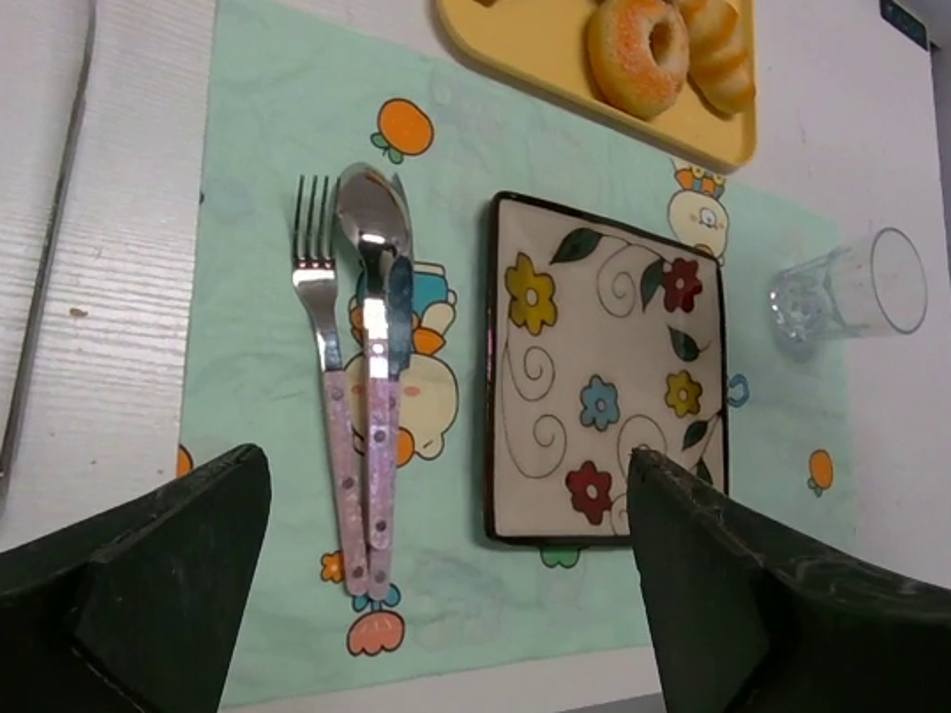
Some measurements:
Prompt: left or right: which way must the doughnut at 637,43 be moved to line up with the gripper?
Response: left

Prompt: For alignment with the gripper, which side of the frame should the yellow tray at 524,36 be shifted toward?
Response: left

